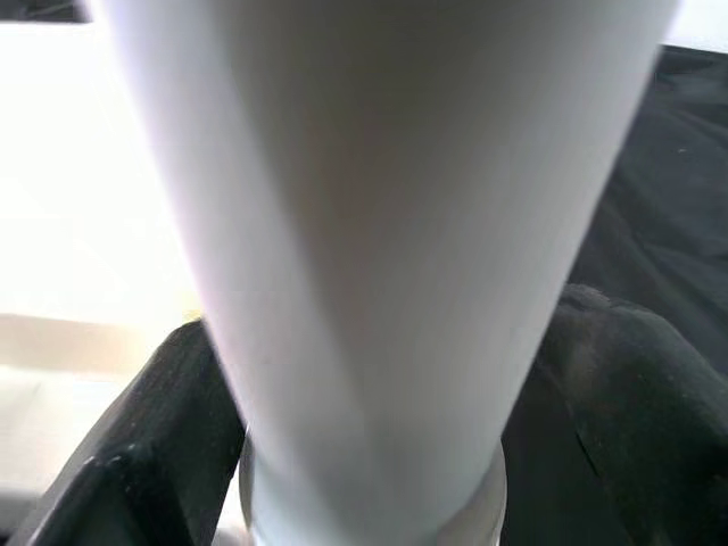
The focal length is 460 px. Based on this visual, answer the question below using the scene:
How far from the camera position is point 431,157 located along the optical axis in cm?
4.5

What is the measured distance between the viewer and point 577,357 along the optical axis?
0.074 metres

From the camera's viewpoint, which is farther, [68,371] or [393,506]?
[68,371]

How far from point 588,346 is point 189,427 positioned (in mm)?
60

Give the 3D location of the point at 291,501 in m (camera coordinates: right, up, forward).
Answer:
(-0.010, -0.034, 0.066)

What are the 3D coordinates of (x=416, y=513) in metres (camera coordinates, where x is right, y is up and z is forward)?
(0.007, -0.034, 0.063)

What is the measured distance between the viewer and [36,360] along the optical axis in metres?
0.264

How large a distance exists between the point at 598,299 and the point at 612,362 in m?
0.012

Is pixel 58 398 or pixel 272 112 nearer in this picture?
pixel 272 112

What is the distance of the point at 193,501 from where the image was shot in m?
0.061

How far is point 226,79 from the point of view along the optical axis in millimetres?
63

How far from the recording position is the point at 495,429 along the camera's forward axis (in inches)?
2.63

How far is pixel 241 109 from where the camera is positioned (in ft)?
0.212

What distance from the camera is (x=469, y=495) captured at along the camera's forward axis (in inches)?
2.71

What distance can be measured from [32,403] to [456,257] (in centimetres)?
28.2

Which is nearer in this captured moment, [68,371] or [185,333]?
[185,333]
